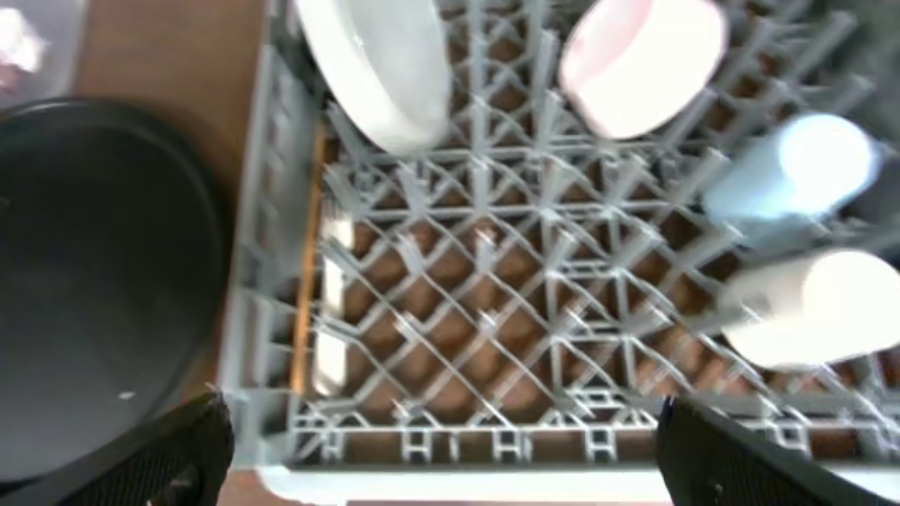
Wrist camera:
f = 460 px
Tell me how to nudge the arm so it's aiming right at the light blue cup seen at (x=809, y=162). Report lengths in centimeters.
22.6 to the right, then 0.5 up
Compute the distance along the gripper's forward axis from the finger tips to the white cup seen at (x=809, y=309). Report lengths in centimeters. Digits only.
15.9
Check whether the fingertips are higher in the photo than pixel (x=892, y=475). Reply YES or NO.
YES
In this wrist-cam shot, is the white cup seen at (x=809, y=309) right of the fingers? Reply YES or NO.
YES
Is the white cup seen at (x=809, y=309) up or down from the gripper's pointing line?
down
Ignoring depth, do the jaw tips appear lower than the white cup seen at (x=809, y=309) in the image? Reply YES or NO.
YES
